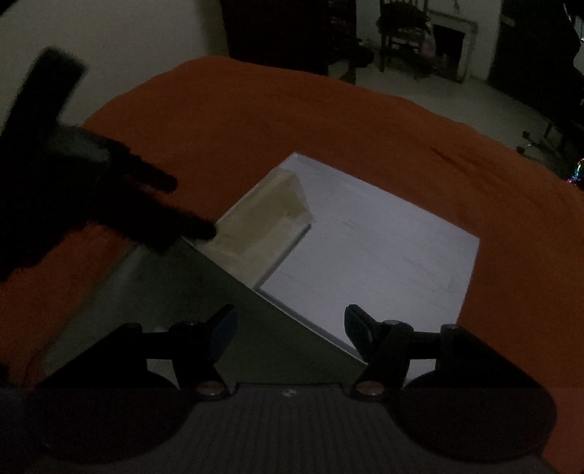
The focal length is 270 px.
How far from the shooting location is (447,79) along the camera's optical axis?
6.074 feet

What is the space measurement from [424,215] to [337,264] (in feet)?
0.53

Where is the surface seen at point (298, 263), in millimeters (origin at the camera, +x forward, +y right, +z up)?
(345, 3, -18)

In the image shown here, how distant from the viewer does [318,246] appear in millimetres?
359

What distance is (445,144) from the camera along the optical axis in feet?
1.72

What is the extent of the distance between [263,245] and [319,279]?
0.08 m

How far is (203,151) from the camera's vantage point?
0.55 meters

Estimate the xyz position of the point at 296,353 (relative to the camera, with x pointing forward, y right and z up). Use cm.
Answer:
(30.3, 0.1, -12.2)

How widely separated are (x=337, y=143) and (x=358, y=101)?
226 mm

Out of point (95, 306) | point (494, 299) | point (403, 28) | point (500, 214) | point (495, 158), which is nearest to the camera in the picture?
point (95, 306)

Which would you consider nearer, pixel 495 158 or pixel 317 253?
pixel 317 253

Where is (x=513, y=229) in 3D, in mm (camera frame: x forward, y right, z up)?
(380, 398, 35)

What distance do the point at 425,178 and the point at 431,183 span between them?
17mm

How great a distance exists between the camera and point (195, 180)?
19.39 inches

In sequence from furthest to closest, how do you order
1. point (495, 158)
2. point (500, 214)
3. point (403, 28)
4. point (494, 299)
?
point (403, 28)
point (495, 158)
point (500, 214)
point (494, 299)

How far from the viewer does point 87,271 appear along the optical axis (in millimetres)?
391

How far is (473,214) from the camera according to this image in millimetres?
405

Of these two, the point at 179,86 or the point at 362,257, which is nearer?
the point at 362,257

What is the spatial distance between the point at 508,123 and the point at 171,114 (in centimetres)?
218.0

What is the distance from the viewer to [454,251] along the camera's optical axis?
335 mm

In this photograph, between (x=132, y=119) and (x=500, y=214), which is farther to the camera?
(x=132, y=119)

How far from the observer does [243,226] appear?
30.4 centimetres

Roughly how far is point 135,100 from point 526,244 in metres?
1.21
